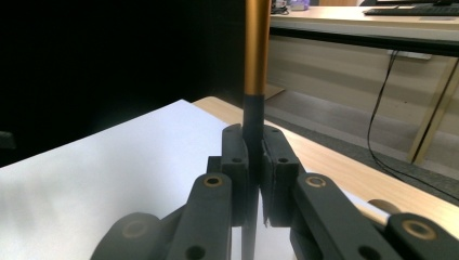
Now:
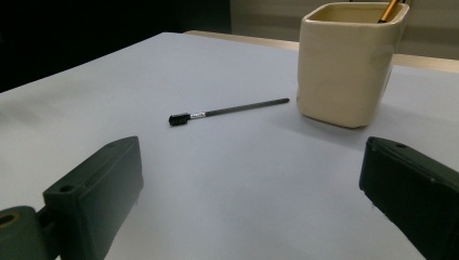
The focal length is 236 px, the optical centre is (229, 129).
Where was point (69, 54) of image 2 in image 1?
[93, 104]
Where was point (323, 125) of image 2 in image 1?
out of view
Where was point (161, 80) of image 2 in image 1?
[157, 188]
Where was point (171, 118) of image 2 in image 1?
out of view
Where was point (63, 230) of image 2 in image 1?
on the gripper
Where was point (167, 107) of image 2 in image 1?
hidden
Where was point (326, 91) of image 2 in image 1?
out of view
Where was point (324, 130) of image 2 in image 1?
out of view
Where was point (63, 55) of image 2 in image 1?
[87, 105]
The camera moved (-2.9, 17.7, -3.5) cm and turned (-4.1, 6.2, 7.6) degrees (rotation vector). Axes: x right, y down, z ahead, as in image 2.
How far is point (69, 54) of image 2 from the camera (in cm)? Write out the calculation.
Match in image 1: (93, 104)
Lens distortion: small
Corrected for the turn = (93, 104) rotated by (4.1, -6.2, -7.6) degrees = (52, 106)
Disparity in y = 106 − 54 = 52 px
Pixels from centre = 106 − 129 = -23 px
Depth = (focal length × move down − pixels from centre × move ahead) / disparity = (236 × 17.7 − (-23) × (-3.5)) / 52 = (4177.2 − 80.5) / 52 = 4096.7 / 52 = 78.8 cm
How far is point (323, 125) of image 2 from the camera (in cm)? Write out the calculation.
Match in image 1: out of view, so can't triangulate
Depth ≈ 26.9 cm
